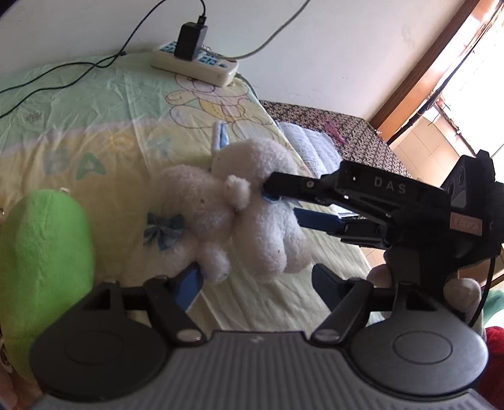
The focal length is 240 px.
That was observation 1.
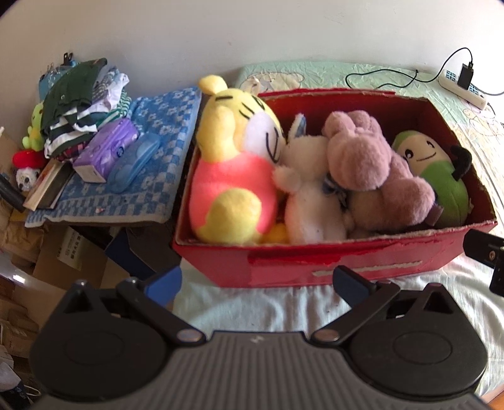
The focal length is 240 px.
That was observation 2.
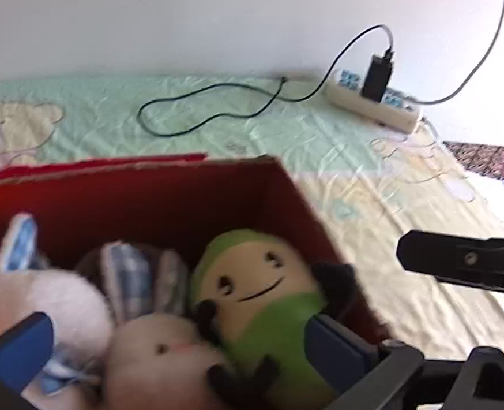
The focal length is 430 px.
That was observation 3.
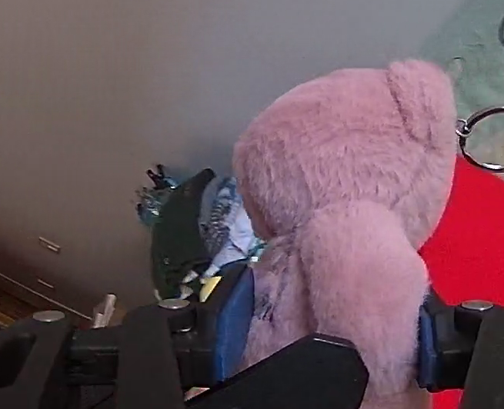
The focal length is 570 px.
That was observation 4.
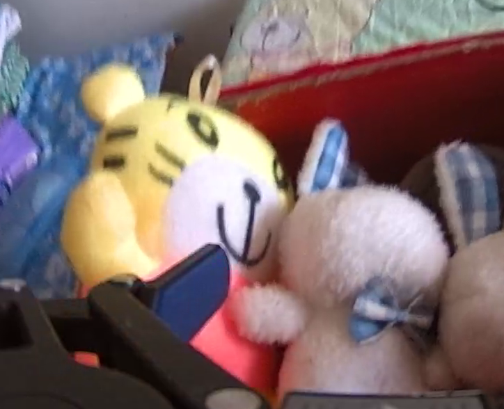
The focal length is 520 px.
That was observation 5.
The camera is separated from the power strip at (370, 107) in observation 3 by 674 mm.
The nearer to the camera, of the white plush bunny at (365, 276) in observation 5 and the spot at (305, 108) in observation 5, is the white plush bunny at (365, 276) in observation 5.
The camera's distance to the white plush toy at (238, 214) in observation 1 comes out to 157 mm.
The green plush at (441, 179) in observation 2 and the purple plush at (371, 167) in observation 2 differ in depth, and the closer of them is the purple plush.
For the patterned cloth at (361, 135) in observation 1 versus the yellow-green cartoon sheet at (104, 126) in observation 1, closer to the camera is the yellow-green cartoon sheet.
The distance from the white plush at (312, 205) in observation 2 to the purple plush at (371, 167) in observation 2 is 71 mm.
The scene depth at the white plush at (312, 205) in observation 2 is 198 mm.
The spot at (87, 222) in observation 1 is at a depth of 131 mm.
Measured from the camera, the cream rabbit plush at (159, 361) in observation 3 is 203 mm away.
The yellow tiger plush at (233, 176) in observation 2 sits 180 mm from the camera.
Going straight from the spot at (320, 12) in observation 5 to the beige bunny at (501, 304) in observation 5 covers 423 mm.
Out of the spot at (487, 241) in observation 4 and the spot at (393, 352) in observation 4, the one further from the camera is the spot at (487, 241) in observation 4.
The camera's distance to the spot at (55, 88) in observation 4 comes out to 1121 mm.
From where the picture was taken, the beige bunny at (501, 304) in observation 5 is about 180 mm away.
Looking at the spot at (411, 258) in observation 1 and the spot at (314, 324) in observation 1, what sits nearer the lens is the spot at (411, 258) in observation 1.
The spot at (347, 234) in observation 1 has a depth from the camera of 215 mm.
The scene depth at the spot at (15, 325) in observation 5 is 93 mm.
